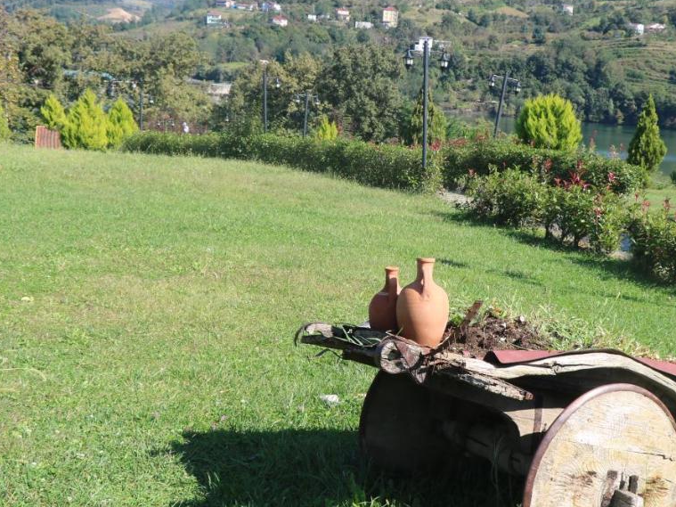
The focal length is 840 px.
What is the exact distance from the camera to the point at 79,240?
10.5 m

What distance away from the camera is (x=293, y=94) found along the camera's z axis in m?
52.6

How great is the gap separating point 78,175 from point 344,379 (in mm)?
13779

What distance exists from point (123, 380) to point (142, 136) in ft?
91.7

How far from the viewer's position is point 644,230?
10508 mm

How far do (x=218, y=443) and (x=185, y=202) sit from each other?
10.6 meters

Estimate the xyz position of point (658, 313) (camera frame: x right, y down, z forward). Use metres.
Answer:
(3.19, 0.60, 8.21)

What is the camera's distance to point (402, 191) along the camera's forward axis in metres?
19.6

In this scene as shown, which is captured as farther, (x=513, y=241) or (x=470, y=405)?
(x=513, y=241)

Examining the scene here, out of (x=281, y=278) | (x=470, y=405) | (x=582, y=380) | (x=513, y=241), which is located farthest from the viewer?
(x=513, y=241)

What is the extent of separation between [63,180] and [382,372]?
14453mm

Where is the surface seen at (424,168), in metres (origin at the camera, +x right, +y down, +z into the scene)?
(2.01, -1.97, 19.43)

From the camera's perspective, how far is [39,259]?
363 inches

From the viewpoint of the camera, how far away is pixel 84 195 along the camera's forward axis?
1490 cm

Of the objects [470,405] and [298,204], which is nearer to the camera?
[470,405]

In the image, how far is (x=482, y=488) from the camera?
13.0ft

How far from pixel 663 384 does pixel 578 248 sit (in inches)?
379

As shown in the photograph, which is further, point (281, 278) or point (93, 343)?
point (281, 278)

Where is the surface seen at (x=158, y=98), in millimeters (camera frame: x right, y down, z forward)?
(-12225, -10661, 58637)

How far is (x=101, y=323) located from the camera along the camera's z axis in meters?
6.85

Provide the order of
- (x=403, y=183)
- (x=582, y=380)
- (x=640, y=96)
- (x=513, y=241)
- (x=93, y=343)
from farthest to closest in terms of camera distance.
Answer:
(x=640, y=96)
(x=403, y=183)
(x=513, y=241)
(x=93, y=343)
(x=582, y=380)

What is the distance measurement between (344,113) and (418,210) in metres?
35.5

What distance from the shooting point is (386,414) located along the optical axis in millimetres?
3974
